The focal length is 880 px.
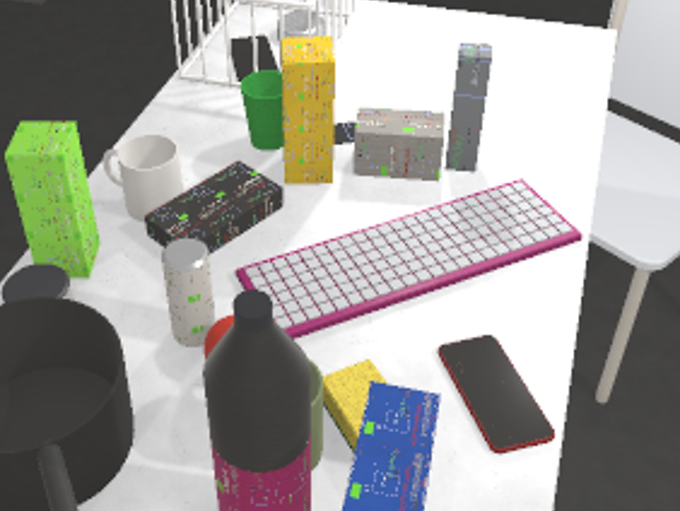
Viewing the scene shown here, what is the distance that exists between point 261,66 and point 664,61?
1.050 m

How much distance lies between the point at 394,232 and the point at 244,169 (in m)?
0.232

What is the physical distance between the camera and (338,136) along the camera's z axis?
4.476 feet

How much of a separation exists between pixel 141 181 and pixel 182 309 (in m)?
0.242

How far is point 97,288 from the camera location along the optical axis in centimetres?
111.1

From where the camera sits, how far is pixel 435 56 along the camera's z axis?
5.065 ft

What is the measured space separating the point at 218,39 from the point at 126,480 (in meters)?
0.921

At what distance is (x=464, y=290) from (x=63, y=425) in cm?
50.8

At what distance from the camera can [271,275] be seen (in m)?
1.113

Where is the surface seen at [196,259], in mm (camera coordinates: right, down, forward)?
(-158, 4, 962)

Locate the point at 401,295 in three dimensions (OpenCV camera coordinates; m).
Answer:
(0.073, 0.047, 1.101)

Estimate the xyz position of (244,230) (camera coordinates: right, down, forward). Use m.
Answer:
(-0.130, -0.034, 1.194)

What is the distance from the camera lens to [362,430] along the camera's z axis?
2.313ft

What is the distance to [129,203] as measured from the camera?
1198mm

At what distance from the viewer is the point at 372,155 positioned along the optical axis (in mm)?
1266

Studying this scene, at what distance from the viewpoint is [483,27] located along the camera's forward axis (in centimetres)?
162.0

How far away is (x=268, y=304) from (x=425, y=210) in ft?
1.902

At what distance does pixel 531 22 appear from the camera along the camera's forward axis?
64.32 inches
